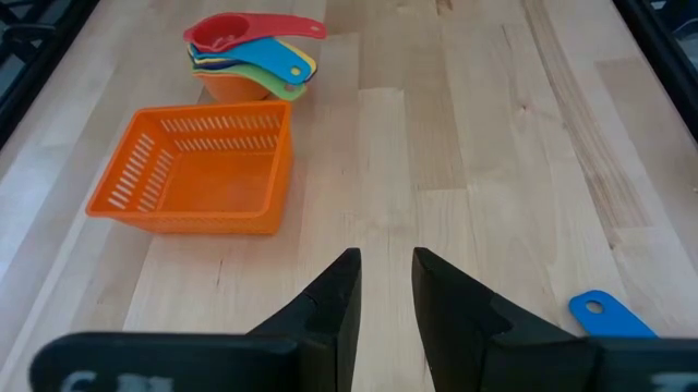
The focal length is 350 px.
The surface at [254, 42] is 6.3 centimeters above the table.
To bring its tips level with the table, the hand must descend 16.0 centimeters.
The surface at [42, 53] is 1.6 centimeters above the table.
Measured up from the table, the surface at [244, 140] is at 1.9 centimeters.
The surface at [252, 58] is 6.3 centimeters above the table.
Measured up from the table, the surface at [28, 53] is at 1.5 centimeters.
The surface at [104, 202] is 4.9 centimeters above the table.
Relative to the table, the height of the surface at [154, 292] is 0.0 centimeters.
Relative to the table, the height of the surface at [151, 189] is 1.6 centimeters.
